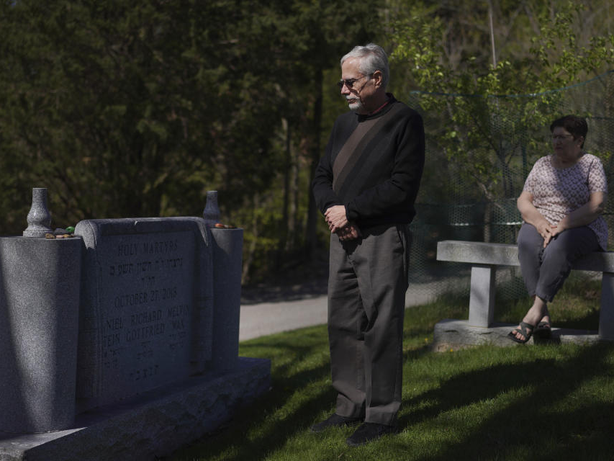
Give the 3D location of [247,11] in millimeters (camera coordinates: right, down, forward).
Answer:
(-1085, -3980, 13621)

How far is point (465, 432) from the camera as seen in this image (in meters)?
4.27

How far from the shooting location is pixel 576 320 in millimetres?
7038

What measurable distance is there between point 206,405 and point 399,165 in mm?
2108

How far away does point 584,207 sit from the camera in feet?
18.5

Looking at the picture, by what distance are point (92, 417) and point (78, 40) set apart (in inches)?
358

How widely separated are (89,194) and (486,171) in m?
7.18

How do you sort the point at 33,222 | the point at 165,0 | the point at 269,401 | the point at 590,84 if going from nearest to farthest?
the point at 33,222
the point at 269,401
the point at 590,84
the point at 165,0

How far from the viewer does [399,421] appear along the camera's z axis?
15.0 ft

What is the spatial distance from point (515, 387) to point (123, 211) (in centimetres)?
928

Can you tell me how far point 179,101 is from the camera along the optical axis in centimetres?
1259

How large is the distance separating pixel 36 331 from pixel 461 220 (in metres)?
5.69

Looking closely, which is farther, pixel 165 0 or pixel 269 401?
pixel 165 0

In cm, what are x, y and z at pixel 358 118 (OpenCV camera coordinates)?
(30, -65, 437)

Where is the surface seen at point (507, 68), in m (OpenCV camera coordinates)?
(2.76, -2.22, 10.29)

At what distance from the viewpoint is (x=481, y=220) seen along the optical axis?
8.58 m

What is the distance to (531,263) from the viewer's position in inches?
227

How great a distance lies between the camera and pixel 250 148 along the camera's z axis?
14.1 meters

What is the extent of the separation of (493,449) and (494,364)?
1.76 metres

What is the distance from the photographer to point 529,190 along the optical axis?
6.04m

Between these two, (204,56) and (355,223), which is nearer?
(355,223)

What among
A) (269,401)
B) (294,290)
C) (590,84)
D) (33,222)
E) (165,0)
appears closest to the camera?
(33,222)

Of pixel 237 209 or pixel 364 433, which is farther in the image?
pixel 237 209
